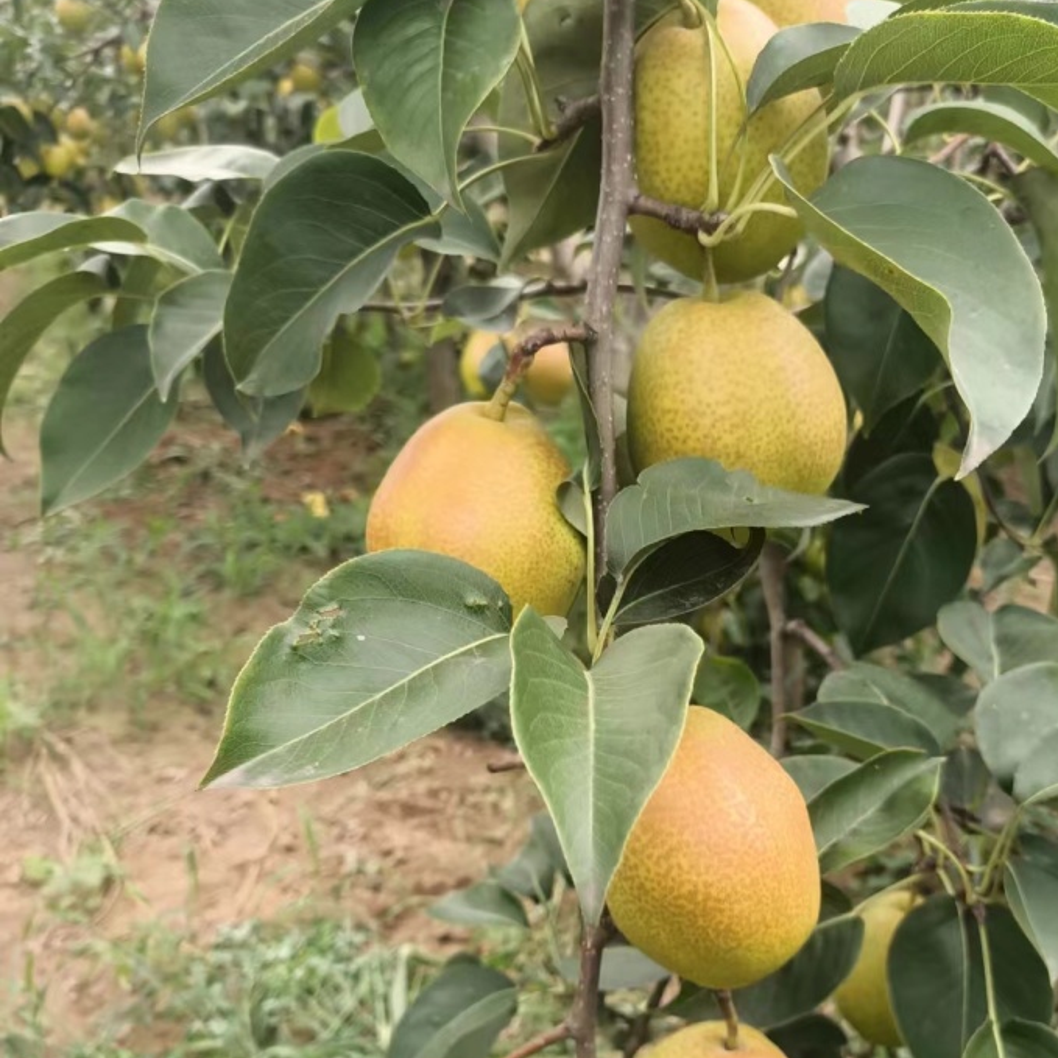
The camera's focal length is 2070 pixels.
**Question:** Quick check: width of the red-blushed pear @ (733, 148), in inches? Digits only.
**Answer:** 2.5

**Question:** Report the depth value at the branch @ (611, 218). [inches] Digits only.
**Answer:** 27.3

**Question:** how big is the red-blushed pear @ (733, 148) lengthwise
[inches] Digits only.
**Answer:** 3.8

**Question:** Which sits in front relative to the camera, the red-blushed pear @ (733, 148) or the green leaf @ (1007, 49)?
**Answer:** green leaf

